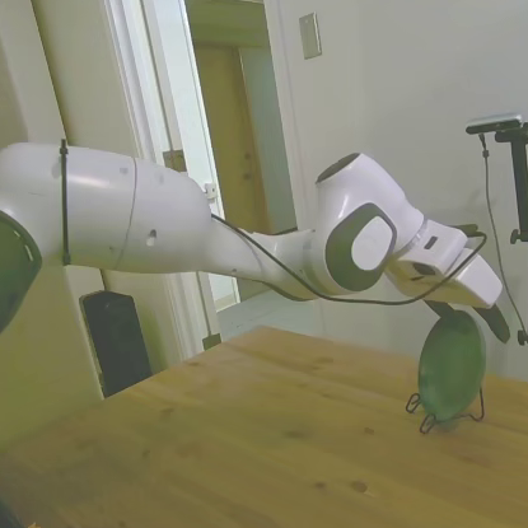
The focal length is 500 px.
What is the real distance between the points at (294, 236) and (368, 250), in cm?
12.1
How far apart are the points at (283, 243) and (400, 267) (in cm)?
15.8
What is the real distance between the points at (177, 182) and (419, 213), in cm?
32.1
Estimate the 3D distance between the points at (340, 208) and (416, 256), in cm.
12.1
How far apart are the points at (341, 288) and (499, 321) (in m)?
0.257
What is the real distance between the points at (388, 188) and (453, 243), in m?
0.105
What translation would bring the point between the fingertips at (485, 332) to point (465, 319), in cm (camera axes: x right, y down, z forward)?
-2.3, -1.6, 3.2
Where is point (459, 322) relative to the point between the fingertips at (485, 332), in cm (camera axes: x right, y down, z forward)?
-3.2, -1.3, 2.8
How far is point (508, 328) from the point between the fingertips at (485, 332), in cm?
5.2
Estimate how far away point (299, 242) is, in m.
0.627
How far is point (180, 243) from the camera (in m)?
0.467
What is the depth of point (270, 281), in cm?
66.2
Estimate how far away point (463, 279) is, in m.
0.615
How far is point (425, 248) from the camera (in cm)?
63.7
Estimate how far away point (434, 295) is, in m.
0.723
